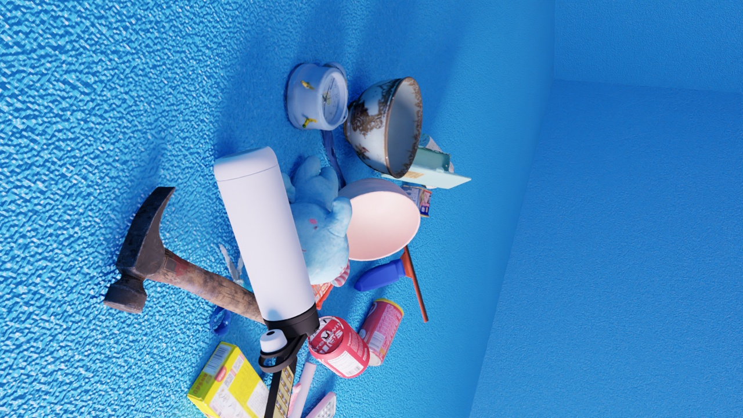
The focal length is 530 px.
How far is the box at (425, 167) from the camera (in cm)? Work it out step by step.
Edges: (381, 174), (470, 179)
Actual size parallel to the image plane ~ 16.9 cm
Size in the image = sqrt((470 - 381)**2 + (179 - 174)**2) = 89 px
Distance from the camera = focal length * actual size / size in the image = 530 * 16.9 / 89 = 100.6 cm
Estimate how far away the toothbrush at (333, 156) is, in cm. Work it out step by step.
Edges: (325, 130), (341, 188)
Actual size parallel to the image plane ~ 9.3 cm
Size in the image = sqrt((341 - 325)**2 + (188 - 130)**2) = 60 px
Distance from the camera = focal length * actual size / size in the image = 530 * 9.3 / 60 = 82.2 cm
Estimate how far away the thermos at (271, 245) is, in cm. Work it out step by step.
Edges: (241, 152), (291, 362)
Actual size parallel to the image plane ~ 23.8 cm
Size in the image = sqrt((291 - 241)**2 + (362 - 152)**2) = 216 px
Distance from the camera = focal length * actual size / size in the image = 530 * 23.8 / 216 = 58.4 cm
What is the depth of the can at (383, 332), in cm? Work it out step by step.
Edges: (396, 303), (369, 365)
Actual size parallel to the image plane ~ 13.5 cm
Size in the image = sqrt((396 - 369)**2 + (365 - 303)**2) = 68 px
Distance from the camera = focal length * actual size / size in the image = 530 * 13.5 / 68 = 105.2 cm
